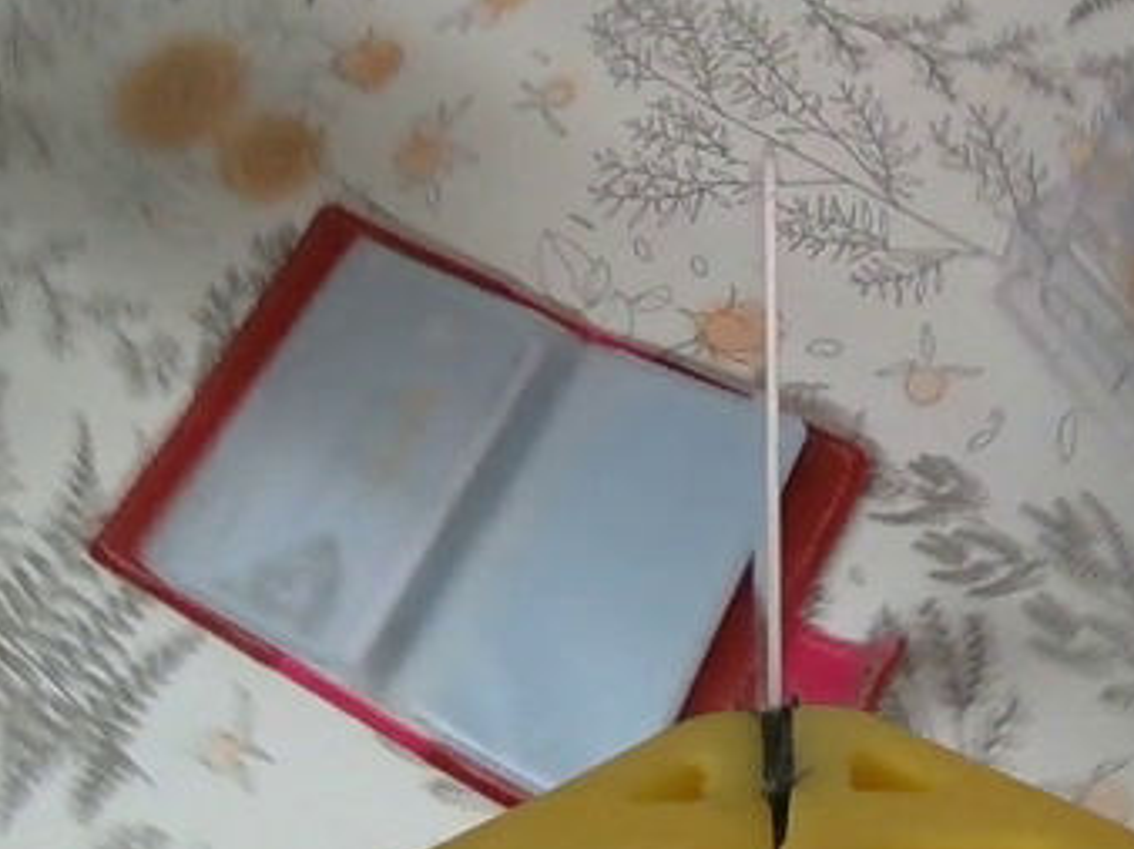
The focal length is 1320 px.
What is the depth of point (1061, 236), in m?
0.328
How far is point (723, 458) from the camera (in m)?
0.291
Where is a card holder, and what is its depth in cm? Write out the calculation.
Pixel: (461, 508)
Opposite edges: (361, 717), (592, 332)
Apparent size = √((592 - 361)² + (717 - 332)²) = 449 px
Physical size ≈ 10.0 cm
Distance = focal length · physical size / apparent size = 1320 · 10.0 / 449 = 29.4 cm
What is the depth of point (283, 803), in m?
0.281
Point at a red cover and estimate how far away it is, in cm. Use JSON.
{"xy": [833, 669], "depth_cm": 27.9}
